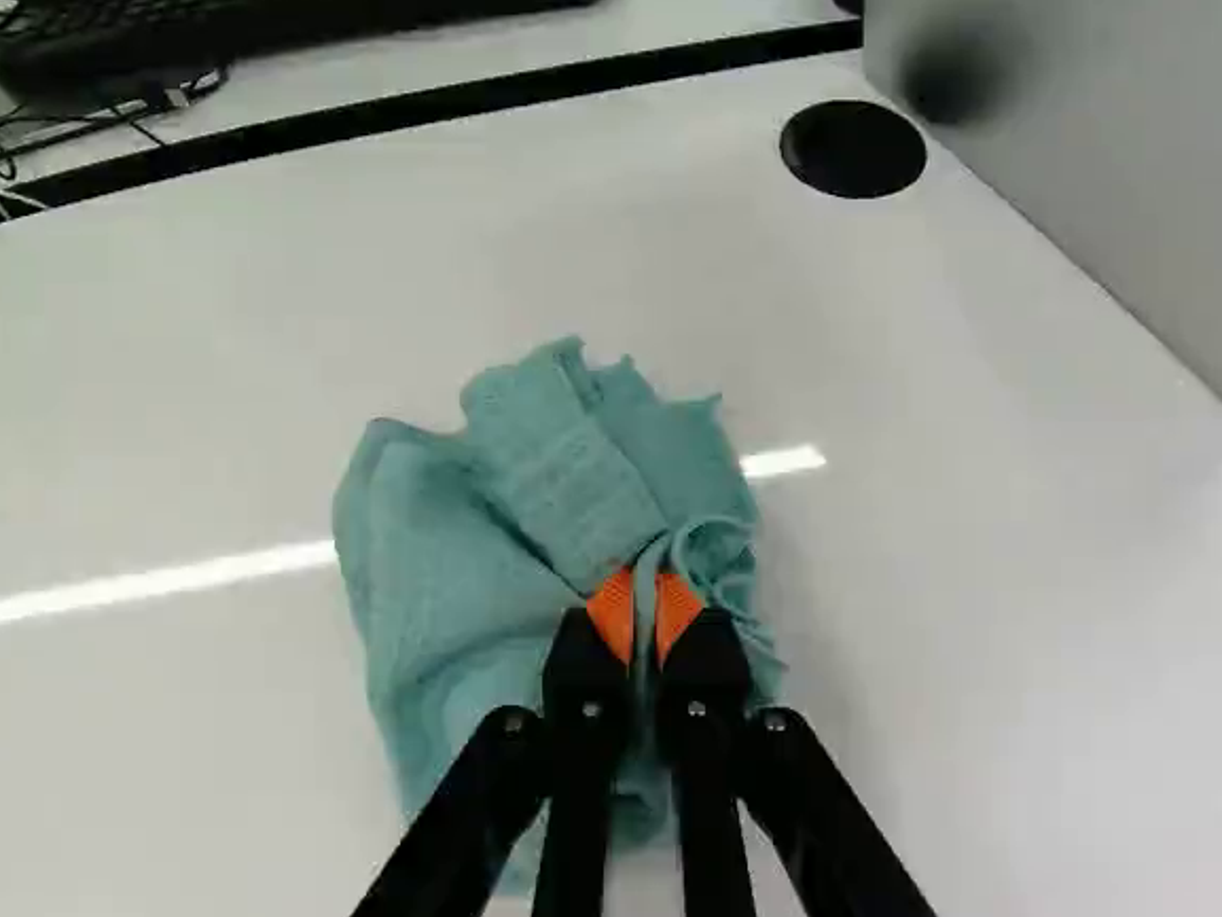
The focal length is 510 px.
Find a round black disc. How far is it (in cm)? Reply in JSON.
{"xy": [852, 149], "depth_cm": 31.2}
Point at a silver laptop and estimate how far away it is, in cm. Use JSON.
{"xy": [1129, 170], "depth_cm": 22.0}
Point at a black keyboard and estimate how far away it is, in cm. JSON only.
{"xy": [263, 24], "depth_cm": 33.7}
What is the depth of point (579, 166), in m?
0.314
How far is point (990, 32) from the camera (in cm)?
24.4
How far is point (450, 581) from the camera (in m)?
0.186
